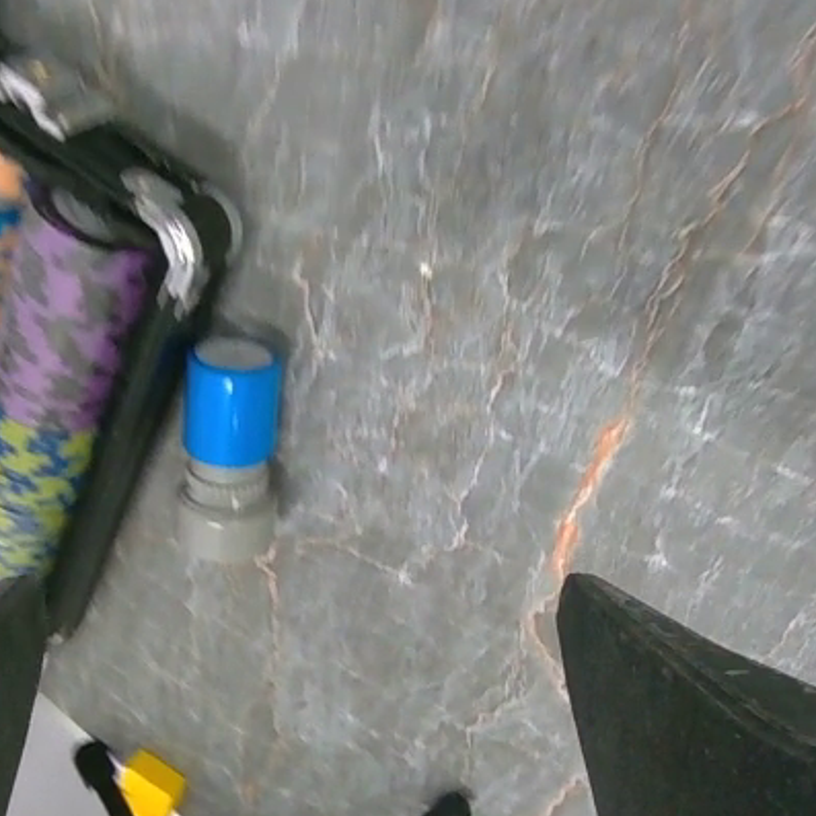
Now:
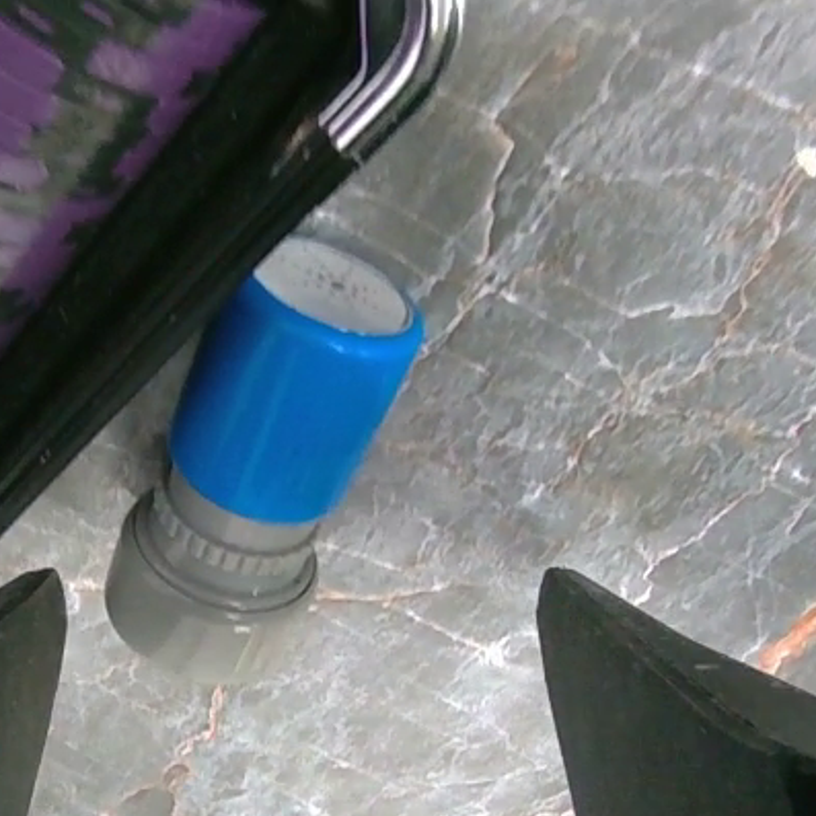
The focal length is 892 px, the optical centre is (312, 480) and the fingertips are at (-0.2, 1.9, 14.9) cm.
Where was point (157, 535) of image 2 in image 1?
[189, 487]
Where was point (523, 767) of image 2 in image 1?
[454, 670]
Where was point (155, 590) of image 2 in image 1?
[198, 522]
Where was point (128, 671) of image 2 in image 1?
[226, 607]
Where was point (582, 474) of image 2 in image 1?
[400, 448]
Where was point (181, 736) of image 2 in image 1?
[264, 658]
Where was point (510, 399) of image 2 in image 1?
[352, 409]
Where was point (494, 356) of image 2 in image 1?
[336, 387]
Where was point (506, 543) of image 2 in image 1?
[382, 497]
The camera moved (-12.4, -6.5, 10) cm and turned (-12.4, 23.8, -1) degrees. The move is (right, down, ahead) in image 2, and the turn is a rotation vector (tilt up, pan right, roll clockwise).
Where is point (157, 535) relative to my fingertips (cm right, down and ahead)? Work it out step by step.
Match in image 1: (189, 487)
Lens distortion: small
Corrected for the turn = (189, 487) rotated by (12.4, -23.8, 1) degrees = (-247, 266)
Parallax in x = -247 − 157 = -404 px
Pixels from centre = -247 − 312 = -559 px
Depth = (focal length × move right − pixels from centre × move ahead) / parallax = (892 × (-12.4) − (-559) × 10) / (-404) = (-11060.8 − (-5590)) / (-404) = -5470.8 / (-404) = 13.5 cm
Right of the camera = (x − centre x) × depth / focal length = (157 − 312) × 13.5 / 892 = -2.3 cm
Down from the camera = (y − centre y) × depth / focal length = (535 − 480) × 13.5 / 892 = 0.8 cm
Offset = (right, down, depth) − fingertips = (-2.3, 0.8, 13.5) − (-0.2, 1.9, 14.9) = (-2.1, -1.1, -1.4) cm
Is that point where the fingertips would close? maybe
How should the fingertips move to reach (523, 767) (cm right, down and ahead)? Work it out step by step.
Match in image 1: (454, 670)
Lens distortion: small
Corrected for the turn = (454, 670) rotated by (12.4, -23.8, 1) degrees = (75, 472)
Parallax in x = 75 − 523 = -448 px
Pixels from centre = 75 − 312 = -237 px
Depth = (focal length × move right − pixels from centre × move ahead) / parallax = (892 × (-12.4) − (-237) × 10) / (-448) = (-11060.8 − (-2370)) / (-448) = -8690.8 / (-448) = 19.4 cm
Right of the camera = (x − centre x) × depth / focal length = (523 − 312) × 19.4 / 892 = 4.6 cm
Down from the camera = (y − centre y) × depth / focal length = (767 − 480) × 19.4 / 892 = 6.2 cm
Offset = (right, down, depth) − fingertips = (4.6, 6.2, 19.4) − (-0.2, 1.9, 14.9) = (4.8, 4.3, 4.5) cm
Is that point where the fingertips would close? no
